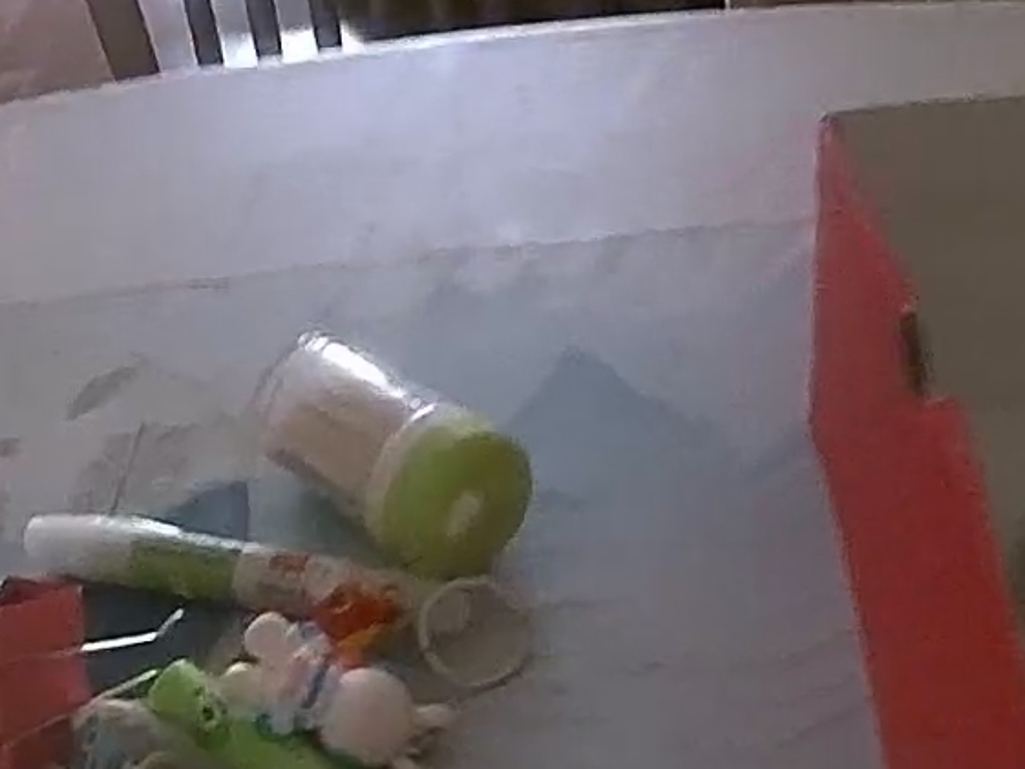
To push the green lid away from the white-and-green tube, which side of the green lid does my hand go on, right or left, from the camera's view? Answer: left
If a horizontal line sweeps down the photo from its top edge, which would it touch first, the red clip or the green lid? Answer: the green lid
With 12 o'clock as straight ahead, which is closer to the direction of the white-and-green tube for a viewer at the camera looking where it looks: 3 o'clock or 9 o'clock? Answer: 9 o'clock
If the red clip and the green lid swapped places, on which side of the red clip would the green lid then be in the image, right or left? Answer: left
